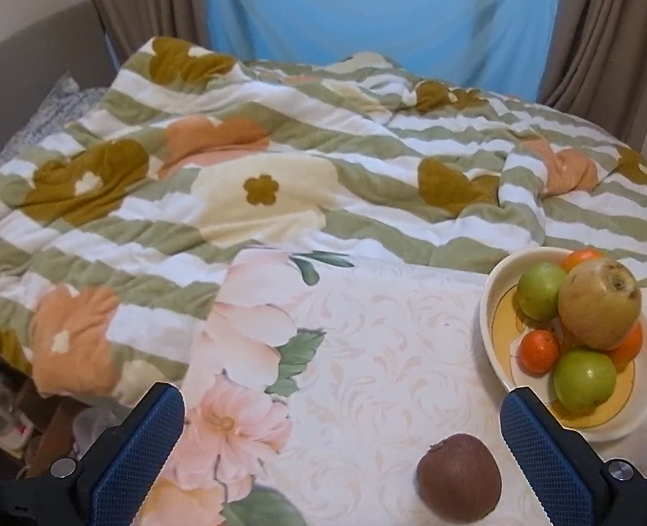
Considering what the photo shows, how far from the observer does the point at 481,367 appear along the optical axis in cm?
29.3

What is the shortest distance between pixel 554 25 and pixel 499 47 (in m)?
0.253

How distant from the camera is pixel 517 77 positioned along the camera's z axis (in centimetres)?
125.7

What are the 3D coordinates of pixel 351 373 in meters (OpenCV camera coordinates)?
(0.022, 0.088, 0.295)

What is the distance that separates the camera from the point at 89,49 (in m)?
1.078

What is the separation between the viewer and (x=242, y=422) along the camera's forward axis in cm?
26.8

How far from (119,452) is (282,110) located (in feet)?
2.770

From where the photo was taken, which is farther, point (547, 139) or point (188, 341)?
point (547, 139)

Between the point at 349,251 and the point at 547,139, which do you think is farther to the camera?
the point at 547,139

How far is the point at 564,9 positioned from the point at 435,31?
504mm

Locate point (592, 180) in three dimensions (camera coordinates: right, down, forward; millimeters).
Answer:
(676, -219, 775)

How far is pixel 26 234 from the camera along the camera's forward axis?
61.9 centimetres

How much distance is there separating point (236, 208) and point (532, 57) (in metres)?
1.307

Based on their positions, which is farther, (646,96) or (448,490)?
(646,96)

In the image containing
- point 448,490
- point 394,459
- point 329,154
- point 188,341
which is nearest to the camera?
point 448,490

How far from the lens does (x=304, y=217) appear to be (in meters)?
0.693

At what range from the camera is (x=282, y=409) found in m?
0.276

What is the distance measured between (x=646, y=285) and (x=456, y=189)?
0.416 meters

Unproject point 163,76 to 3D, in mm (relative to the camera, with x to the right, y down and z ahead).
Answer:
(-433, -500, 871)

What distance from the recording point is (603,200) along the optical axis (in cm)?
74.4

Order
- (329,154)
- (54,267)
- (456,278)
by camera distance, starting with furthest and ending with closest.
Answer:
(329,154), (54,267), (456,278)

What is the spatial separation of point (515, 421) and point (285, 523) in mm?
199

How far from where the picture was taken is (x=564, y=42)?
0.986 metres
